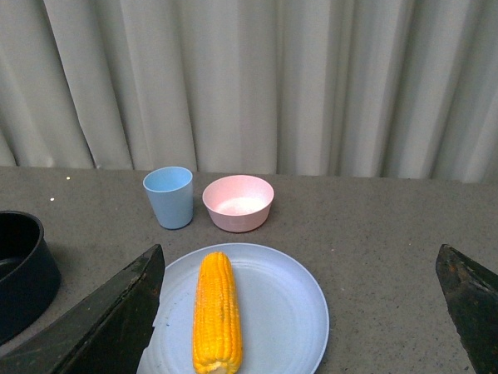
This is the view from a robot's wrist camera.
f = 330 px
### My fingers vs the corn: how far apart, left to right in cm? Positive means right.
-5.7

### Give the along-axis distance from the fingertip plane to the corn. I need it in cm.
13.0

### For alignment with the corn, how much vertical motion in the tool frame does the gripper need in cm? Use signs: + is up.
-23.1

